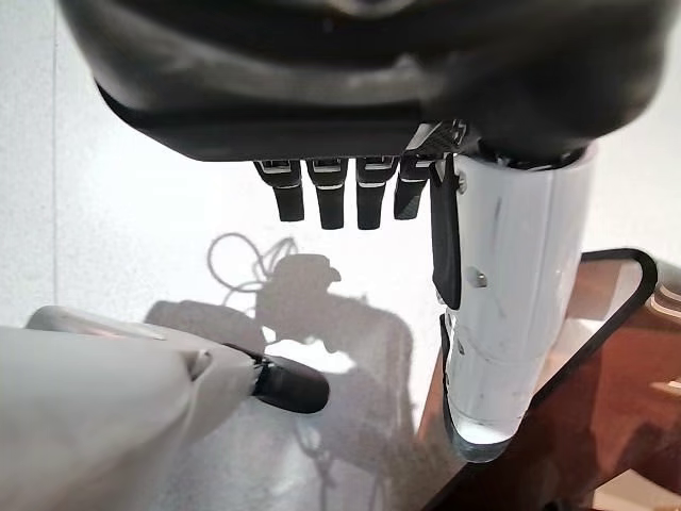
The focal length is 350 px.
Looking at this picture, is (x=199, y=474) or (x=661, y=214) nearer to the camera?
(x=199, y=474)

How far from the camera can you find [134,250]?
0.492 meters

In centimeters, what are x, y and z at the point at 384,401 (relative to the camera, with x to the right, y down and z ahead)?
(5.0, 21.2, 48.3)

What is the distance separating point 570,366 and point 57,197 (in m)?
0.656

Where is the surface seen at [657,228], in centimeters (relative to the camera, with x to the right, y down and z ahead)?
(56.9, -4.1, 63.2)

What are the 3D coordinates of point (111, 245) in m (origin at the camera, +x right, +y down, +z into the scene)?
(-0.337, -0.008, 0.488)

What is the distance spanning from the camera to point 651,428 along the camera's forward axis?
453 mm

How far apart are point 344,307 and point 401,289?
95 millimetres

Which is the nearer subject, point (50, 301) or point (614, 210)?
point (50, 301)

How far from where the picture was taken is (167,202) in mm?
518

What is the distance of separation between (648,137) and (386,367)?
2.296 ft

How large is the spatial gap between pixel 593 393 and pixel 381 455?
348 millimetres

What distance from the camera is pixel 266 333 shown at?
1.596ft

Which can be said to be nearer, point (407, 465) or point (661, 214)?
point (407, 465)

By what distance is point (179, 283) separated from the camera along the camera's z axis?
48.8cm

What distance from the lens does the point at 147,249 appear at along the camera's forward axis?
1.622 feet

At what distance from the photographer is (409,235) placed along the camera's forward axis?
1.843 ft

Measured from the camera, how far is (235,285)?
1.639 feet

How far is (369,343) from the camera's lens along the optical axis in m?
0.504

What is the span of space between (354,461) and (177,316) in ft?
1.013

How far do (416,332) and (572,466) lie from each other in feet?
1.040
